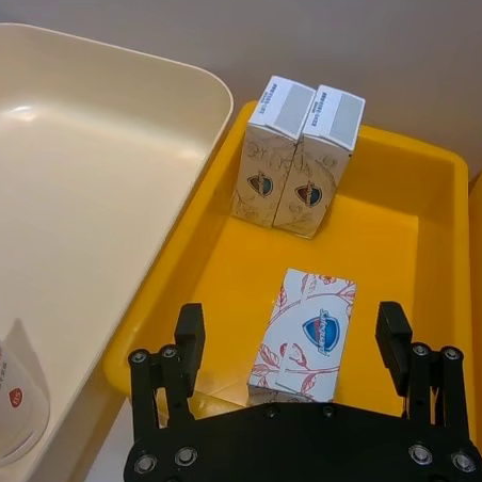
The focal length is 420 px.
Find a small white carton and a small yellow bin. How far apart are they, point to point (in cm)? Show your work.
Small white carton: pixel (278, 117), depth ≈ 27.3 cm
Small yellow bin: pixel (392, 237), depth ≈ 35.4 cm
Gap across the image ≈ 12.7 cm
Depth gap = 35.4 - 27.3 = 8.1 cm
Distance = √(gap across the image² + depth gap²) = √(12.7² + 8.1²) = 15.1 cm
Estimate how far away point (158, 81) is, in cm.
35.8
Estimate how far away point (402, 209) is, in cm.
36.6
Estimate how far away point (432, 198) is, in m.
0.344
